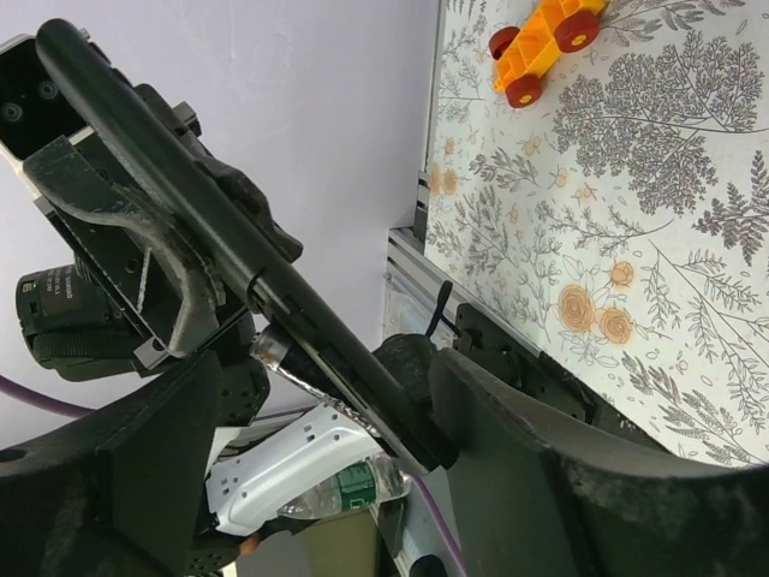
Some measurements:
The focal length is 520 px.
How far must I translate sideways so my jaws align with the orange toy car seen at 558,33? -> For the fingers to line up with the orange toy car seen at 558,33, the hand should shift 6.3 in right.
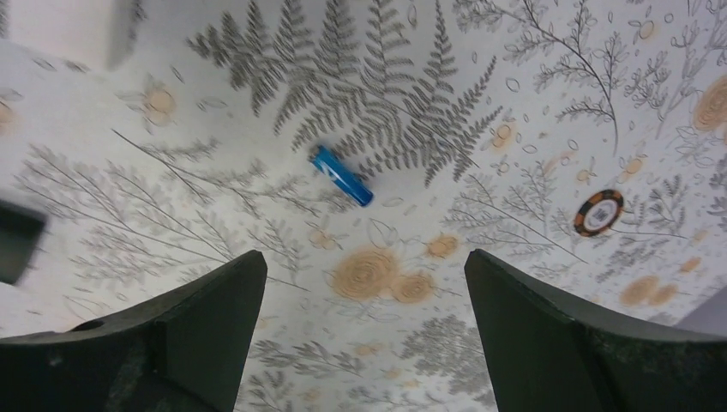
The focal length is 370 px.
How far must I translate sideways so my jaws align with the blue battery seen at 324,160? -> For the fingers to line up with the blue battery seen at 324,160, the hand should shift 0.8 in left.
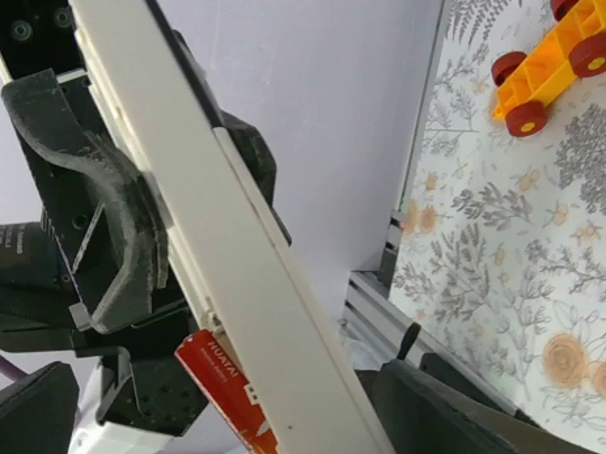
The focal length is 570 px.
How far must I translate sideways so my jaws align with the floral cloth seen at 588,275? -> For the fingers to line up with the floral cloth seen at 588,275, the hand should shift 9.7 in right.
